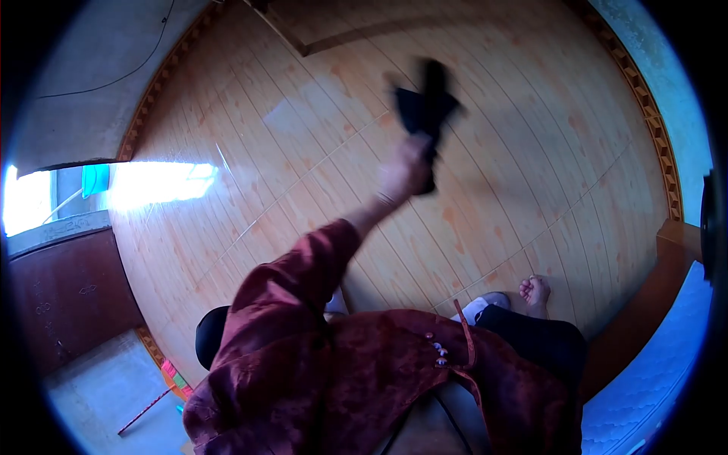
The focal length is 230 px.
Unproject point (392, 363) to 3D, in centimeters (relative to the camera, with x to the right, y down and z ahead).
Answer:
(3.0, 15.0, 22.3)

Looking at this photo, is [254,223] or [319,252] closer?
[319,252]

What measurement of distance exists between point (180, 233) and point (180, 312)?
465 mm

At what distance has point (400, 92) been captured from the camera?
410mm

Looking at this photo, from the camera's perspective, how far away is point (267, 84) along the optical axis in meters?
0.594

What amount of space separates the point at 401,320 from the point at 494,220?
396 mm

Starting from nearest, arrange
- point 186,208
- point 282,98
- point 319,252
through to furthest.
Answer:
point 319,252, point 282,98, point 186,208

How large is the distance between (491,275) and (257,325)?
0.577m

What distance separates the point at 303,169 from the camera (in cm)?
61.7

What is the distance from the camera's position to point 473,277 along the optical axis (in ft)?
1.873

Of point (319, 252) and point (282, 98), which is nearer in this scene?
point (319, 252)

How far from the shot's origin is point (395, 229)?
0.587m

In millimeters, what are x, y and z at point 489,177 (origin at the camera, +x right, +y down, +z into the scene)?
(317, -125, 522)

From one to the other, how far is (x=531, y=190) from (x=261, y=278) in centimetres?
64.5

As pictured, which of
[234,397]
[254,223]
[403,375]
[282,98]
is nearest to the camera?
[234,397]

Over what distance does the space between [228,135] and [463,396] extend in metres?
0.890

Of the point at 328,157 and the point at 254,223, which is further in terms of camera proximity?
the point at 254,223

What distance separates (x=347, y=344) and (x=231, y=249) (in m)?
0.646

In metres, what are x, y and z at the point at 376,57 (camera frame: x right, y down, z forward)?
(0.032, -0.465, 0.516)

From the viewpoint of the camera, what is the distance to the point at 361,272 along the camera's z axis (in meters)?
0.630

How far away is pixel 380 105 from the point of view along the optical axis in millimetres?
542

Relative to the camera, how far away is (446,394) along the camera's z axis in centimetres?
20.0

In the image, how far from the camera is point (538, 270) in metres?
0.527
